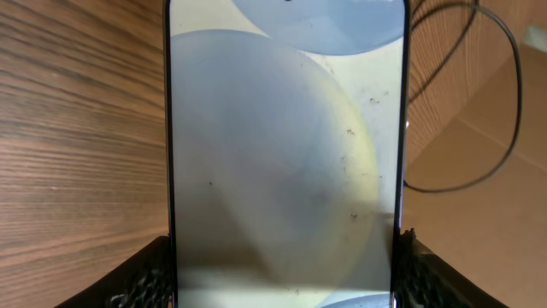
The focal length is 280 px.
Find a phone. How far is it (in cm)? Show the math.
Pixel: (287, 68)
Endpoints: (167, 154), (402, 154)
Apparent size = 402 − 167 = 235 px
True size ≈ 7.0 cm
Distance = focal length × true size / apparent size = 280 × 7.0 / 235 = 8.3 cm
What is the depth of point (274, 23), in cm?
7.5
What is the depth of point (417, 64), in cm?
37.7
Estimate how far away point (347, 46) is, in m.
0.08
